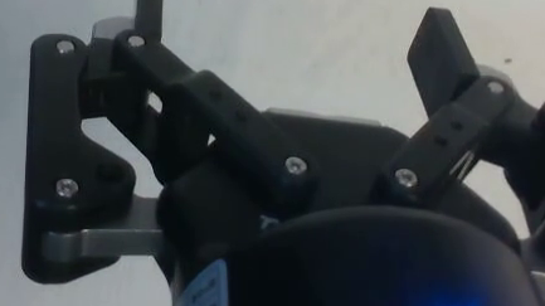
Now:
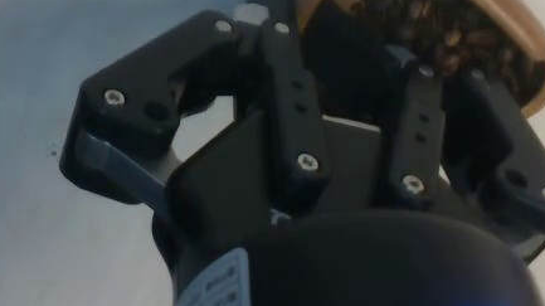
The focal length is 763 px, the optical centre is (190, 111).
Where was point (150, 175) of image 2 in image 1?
moved
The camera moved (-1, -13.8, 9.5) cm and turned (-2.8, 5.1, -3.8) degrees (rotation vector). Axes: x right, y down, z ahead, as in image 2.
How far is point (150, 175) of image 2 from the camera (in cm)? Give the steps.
Match in image 1: it moved, so can't triangulate
Estimated depth ≈ 16.1 cm
